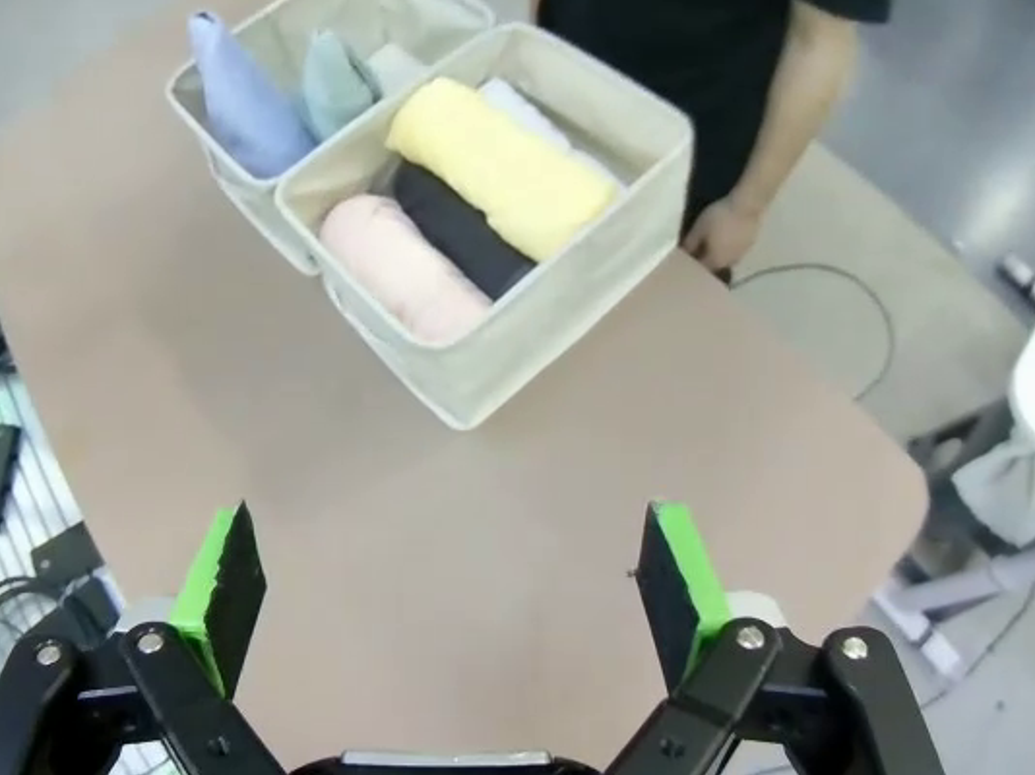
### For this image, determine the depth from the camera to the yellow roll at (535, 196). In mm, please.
514 mm.

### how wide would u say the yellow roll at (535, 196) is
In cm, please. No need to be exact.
7 cm.

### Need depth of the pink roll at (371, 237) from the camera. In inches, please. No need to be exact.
23 in.

